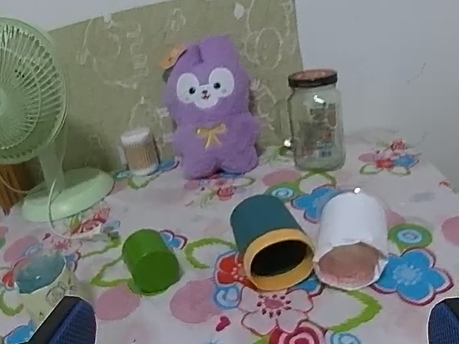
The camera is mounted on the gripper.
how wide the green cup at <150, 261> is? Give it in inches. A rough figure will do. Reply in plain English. The estimated width of the green cup at <150, 261> is 2 in.
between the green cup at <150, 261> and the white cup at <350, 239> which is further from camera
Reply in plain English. Ranking the green cup at <150, 261> and the white cup at <350, 239> by depth, the farther comes out as the green cup.
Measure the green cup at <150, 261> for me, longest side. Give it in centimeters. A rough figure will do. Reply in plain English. Along its longest axis, the green cup at <150, 261> measures 7 cm.
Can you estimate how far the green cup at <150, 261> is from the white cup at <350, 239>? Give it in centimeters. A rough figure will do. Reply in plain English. The green cup at <150, 261> lies at a distance from the white cup at <350, 239> of about 19 cm.
